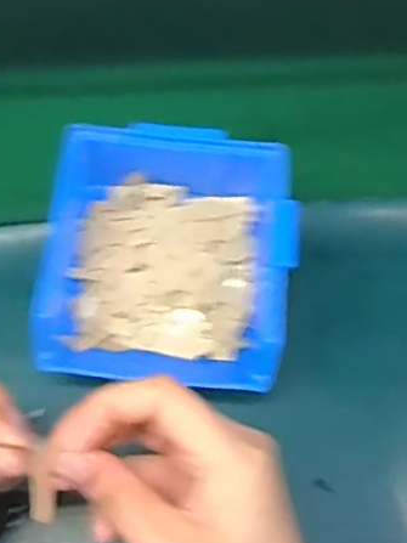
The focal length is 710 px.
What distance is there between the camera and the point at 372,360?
0.435 m

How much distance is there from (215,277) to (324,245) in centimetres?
7.8

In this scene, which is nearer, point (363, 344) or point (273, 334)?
point (273, 334)

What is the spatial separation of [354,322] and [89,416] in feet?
0.712

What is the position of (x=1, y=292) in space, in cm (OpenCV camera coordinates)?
(-11.9, 1.2, 41.5)

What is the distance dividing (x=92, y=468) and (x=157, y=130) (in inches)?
7.74

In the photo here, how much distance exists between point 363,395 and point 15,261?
0.223m

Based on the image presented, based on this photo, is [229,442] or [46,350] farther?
[46,350]

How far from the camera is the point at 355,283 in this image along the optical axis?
0.446 meters

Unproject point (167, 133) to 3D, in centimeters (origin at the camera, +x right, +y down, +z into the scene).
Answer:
(-2.1, -7.8, 39.8)

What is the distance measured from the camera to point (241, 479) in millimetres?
268

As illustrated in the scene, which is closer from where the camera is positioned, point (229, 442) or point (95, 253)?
point (229, 442)

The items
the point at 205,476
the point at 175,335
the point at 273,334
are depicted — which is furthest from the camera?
the point at 175,335

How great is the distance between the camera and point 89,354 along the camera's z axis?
39.1 centimetres

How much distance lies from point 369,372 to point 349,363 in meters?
0.013

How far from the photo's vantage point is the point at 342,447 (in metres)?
0.424

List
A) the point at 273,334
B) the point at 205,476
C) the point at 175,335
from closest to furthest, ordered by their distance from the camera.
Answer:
the point at 205,476, the point at 273,334, the point at 175,335

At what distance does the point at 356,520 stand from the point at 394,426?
0.058m

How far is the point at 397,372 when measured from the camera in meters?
0.432

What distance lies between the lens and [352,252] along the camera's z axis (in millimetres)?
451

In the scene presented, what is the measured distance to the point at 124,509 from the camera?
0.277 metres

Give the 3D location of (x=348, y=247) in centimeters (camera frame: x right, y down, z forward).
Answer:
(9.1, -1.5, 45.2)

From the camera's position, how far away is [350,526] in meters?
0.412
